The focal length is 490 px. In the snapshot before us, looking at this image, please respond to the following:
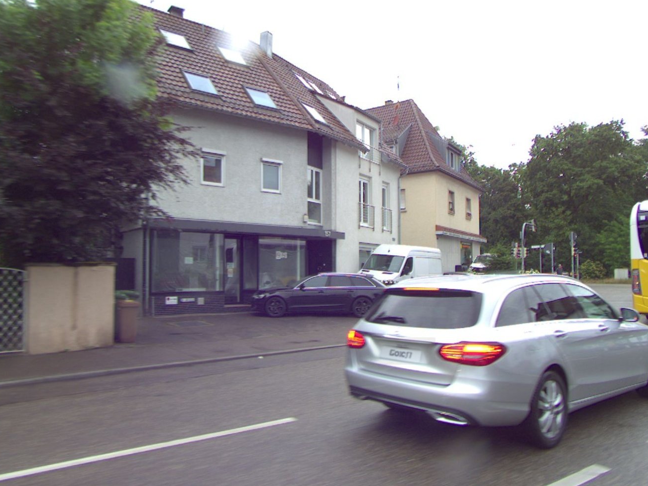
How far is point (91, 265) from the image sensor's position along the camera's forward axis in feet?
32.2

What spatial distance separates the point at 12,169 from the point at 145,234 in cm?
791

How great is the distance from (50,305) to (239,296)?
9.65 m

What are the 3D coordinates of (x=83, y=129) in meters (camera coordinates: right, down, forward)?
(-4.54, -2.06, 8.85)

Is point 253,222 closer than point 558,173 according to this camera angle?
Yes

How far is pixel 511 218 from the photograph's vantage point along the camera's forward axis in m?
66.0

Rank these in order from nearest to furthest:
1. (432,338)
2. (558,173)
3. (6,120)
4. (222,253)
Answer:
(432,338) → (6,120) → (222,253) → (558,173)

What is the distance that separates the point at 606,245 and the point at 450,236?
1246 inches

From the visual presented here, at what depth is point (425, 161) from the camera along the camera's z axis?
3259cm

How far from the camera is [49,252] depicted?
388 inches

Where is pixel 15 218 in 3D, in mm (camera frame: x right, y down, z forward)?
(-5263, -404, 7854)

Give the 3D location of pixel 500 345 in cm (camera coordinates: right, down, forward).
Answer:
(139, 79, 402)

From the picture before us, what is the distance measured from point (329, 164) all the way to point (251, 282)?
6.29 m

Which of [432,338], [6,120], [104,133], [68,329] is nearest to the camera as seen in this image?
[432,338]

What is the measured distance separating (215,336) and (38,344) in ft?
12.4

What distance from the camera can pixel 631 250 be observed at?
14016 mm

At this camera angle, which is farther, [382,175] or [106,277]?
[382,175]

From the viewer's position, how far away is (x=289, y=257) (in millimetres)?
19777

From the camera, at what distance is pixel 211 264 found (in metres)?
17.2

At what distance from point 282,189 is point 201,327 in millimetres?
7912

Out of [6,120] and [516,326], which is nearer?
[516,326]

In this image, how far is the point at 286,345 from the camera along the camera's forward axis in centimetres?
1046

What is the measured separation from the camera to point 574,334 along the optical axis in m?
4.98
